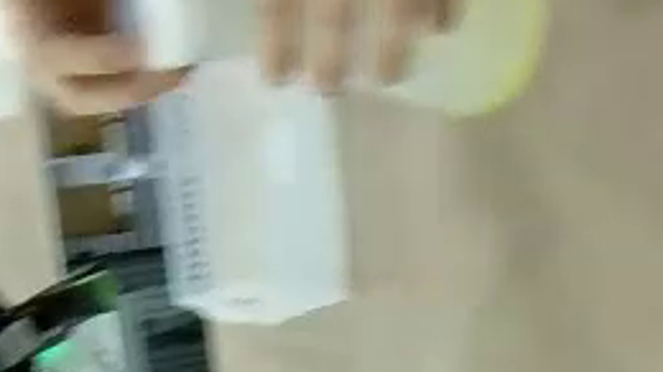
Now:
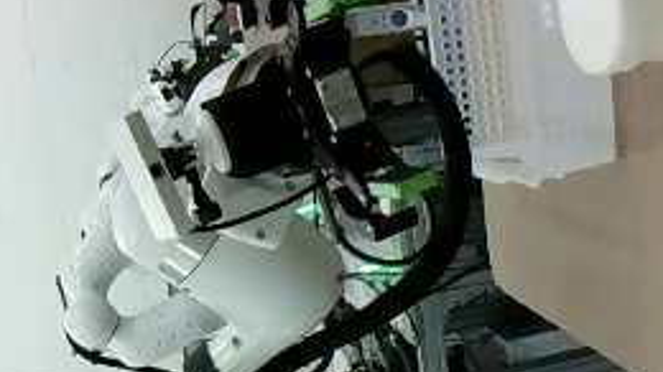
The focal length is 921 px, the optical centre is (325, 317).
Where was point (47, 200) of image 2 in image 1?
out of view
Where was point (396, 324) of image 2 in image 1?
out of view
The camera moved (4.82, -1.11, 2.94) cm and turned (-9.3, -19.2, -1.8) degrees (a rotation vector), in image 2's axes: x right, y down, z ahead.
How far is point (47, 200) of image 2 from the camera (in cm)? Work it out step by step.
In image 1: out of view, so can't triangulate
Estimated depth: about 410.4 cm
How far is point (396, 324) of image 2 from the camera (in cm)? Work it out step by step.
In image 1: out of view, so can't triangulate
Estimated depth: about 198.7 cm
